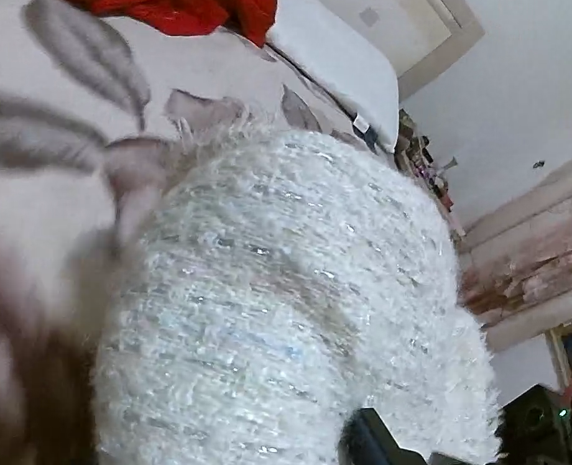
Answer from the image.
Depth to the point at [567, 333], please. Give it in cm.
Roughly 109 centimetres from the viewpoint.
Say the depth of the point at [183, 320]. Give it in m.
I'd estimate 0.08 metres.
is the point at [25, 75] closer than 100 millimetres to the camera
No
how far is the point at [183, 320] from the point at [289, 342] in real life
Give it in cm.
Around 3 centimetres, point to point.
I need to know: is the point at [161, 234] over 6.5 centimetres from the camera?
Yes
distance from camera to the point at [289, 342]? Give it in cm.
Estimated at 9 centimetres.
